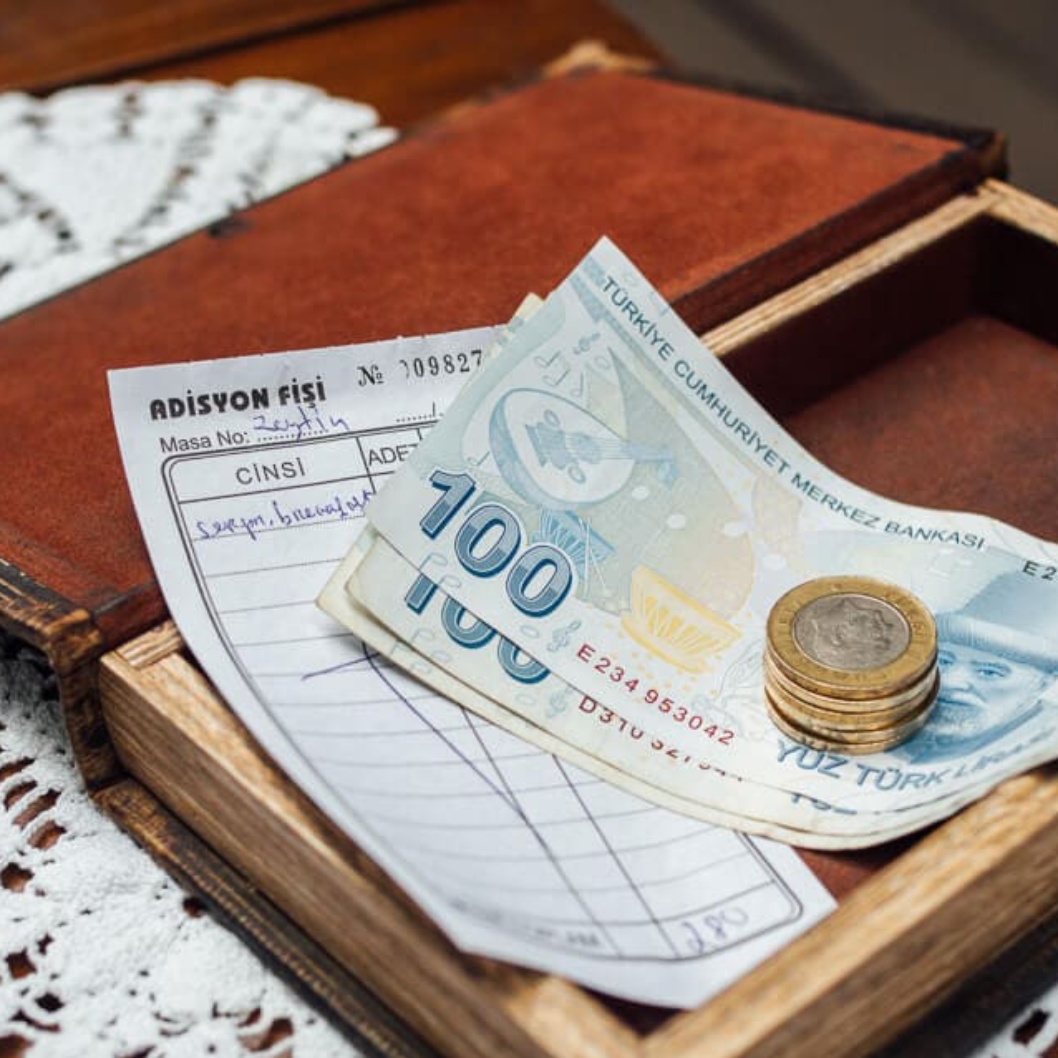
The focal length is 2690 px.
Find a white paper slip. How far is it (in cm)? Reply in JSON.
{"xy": [393, 737], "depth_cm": 40.2}
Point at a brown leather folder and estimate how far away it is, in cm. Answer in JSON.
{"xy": [368, 279], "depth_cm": 48.9}
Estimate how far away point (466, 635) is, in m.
0.417
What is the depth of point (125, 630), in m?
0.414
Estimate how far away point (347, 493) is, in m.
0.435
